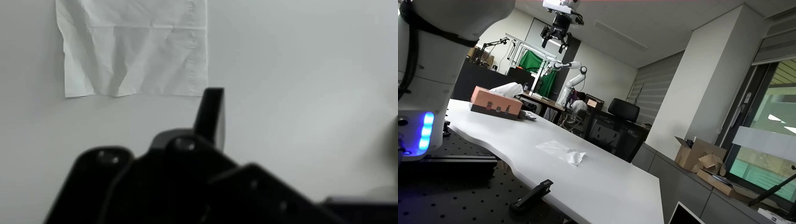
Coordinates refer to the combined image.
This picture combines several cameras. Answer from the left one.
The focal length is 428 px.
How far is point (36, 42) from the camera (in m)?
0.629
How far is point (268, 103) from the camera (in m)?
0.646
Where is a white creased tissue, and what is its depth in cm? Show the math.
Pixel: (136, 27)
Edges: (57, 26), (206, 23)
Size in pixels = √((206 − 57)² + (26 − 23)²) = 149 px
Physical size ≈ 21.6 cm
Distance from the camera = focal length × physical size / size in pixels = 428 × 21.6 / 149 = 62.0 cm
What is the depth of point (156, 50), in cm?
62.5
